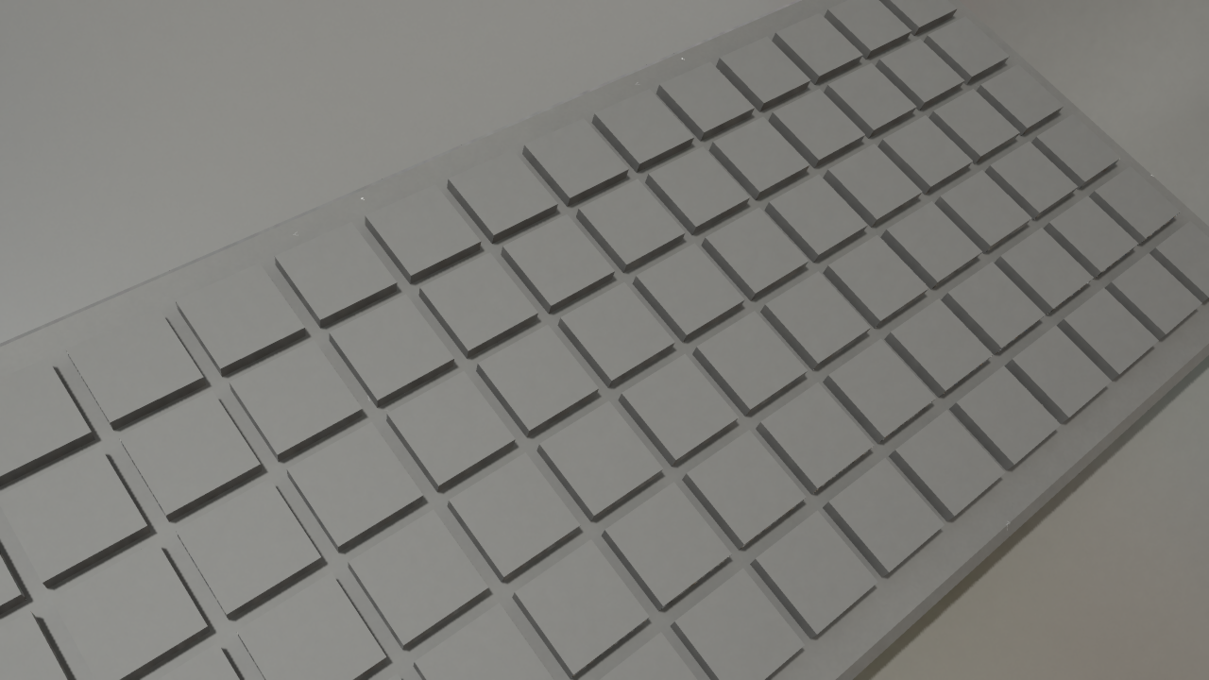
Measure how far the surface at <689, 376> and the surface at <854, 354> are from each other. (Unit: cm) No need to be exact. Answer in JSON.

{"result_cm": 4}

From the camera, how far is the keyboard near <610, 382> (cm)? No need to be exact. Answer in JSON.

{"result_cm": 19}

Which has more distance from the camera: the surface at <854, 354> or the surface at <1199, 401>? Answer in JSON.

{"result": "surface at <1199, 401>"}

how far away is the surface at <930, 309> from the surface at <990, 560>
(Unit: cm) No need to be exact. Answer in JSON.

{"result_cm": 5}

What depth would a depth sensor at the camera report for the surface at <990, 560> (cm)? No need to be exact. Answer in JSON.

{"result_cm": 21}

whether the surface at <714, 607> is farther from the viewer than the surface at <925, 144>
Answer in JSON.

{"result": false}

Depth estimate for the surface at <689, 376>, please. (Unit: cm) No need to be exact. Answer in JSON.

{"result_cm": 19}

